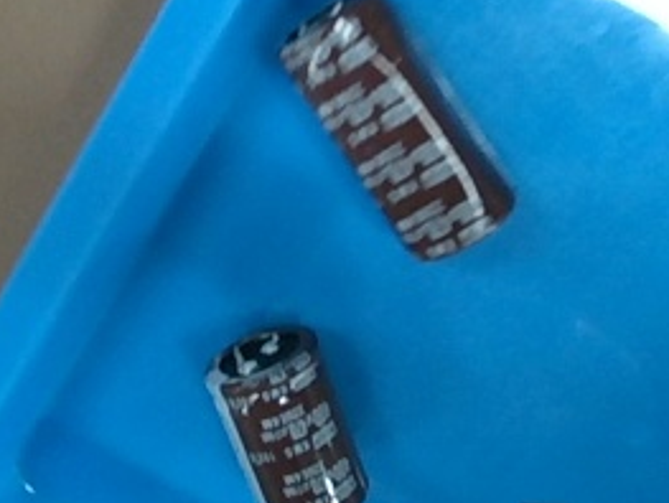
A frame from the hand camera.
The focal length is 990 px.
| depth at point (136, 189) (centimeters) | 22 |
| point (627, 354) camera depth (centimeters) | 27 |
| estimated 3D distance, point (156, 344) to point (136, 189) (centimeters) | 6 |
| camera depth of point (525, 252) (centimeters) | 26 |
| point (576, 346) to point (545, 52) straight line (centimeters) | 8 |
